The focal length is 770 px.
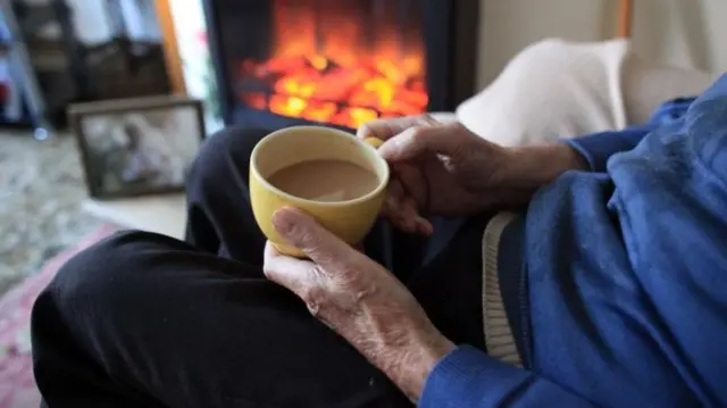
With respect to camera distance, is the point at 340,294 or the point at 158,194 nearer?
the point at 340,294

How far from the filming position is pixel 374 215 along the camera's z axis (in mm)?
709

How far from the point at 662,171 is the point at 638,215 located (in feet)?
0.17

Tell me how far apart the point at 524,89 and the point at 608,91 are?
12 cm

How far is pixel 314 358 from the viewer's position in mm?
705

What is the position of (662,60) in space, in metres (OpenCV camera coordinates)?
(0.60, -0.29, 1.54)

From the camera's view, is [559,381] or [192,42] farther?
[192,42]

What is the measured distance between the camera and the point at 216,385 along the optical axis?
0.70 meters

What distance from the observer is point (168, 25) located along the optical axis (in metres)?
1.95

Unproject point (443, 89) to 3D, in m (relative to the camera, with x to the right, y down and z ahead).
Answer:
(0.16, -0.23, 1.54)

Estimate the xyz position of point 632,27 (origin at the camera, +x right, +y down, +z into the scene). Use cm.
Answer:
(53, -35, 154)

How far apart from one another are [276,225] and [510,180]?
335 millimetres

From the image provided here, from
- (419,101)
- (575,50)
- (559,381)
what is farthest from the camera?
(419,101)

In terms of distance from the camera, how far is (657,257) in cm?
63

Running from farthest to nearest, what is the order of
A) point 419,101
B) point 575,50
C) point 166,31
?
1. point 166,31
2. point 419,101
3. point 575,50

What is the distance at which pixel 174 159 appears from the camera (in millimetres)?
1753

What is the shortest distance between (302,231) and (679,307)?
313 mm

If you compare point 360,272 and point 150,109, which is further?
point 150,109

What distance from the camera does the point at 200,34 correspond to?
1.98 meters

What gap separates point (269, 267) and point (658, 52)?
1101mm

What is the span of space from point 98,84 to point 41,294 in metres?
1.44

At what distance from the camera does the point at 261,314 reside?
73 cm

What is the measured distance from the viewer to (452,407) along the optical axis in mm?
625
